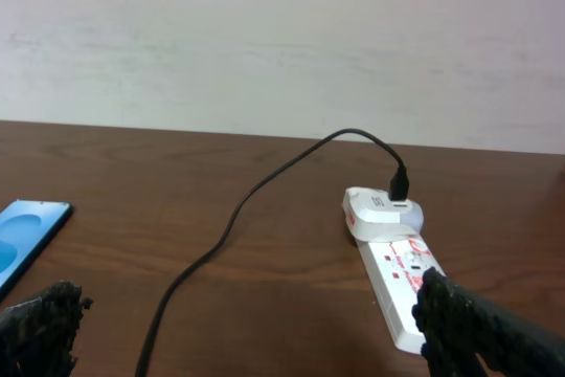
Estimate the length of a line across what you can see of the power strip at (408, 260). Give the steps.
Real span: about 6.5 cm
Edges: (370, 276), (431, 252)
Span in the image = sqrt((431 - 370)^2 + (276 - 252)^2) = 66 px
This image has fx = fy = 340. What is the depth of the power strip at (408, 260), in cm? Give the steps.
Distance = focal length * real span / span in the image = 340 * 6.5 / 66 = 33.5 cm
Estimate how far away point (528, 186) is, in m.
0.483
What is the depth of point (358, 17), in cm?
51.8
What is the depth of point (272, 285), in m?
0.315
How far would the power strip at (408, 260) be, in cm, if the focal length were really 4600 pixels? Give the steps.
Distance = focal length * real span / span in the image = 4600 * 6.5 / 66 = 453.0 cm
